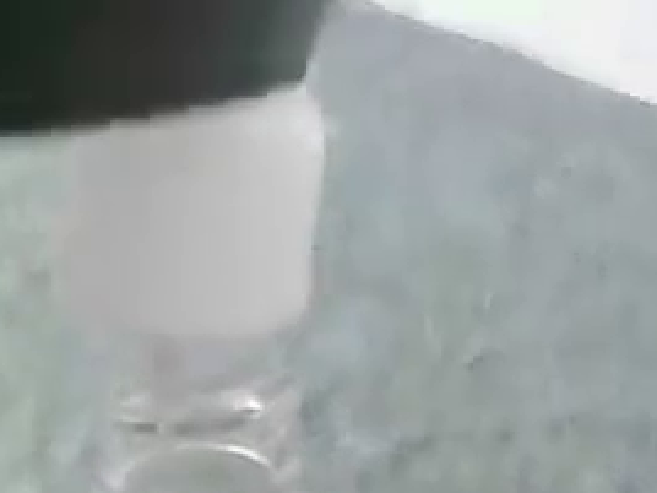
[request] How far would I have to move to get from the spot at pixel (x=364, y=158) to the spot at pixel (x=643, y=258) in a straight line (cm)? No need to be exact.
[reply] ~9 cm
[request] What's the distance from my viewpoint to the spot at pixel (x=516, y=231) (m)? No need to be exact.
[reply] ~0.34 m
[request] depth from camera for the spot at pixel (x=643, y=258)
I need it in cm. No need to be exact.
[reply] ~33 cm
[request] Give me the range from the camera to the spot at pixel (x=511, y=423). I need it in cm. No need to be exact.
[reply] ~28 cm
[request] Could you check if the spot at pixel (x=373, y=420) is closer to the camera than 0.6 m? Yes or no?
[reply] yes
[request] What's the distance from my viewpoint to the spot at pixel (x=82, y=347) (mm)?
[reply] ~292 mm
